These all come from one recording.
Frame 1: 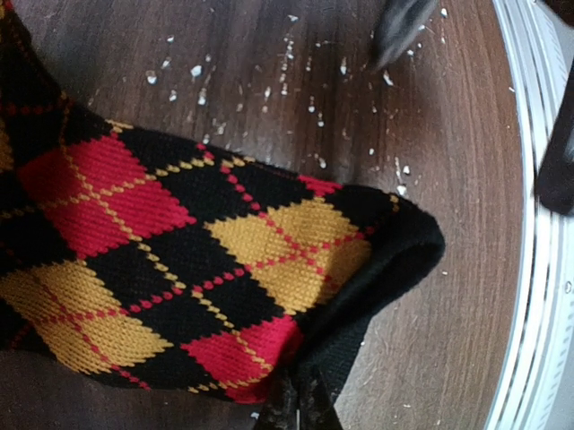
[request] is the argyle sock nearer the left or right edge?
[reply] Left
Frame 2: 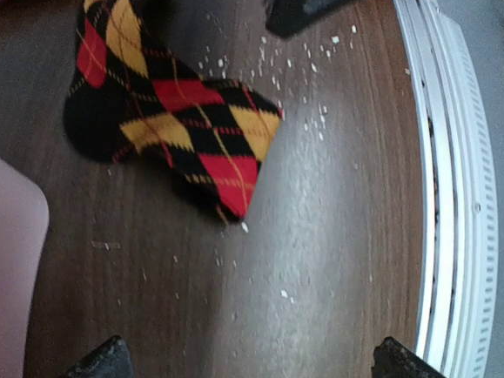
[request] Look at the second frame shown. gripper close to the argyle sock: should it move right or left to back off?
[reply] Right
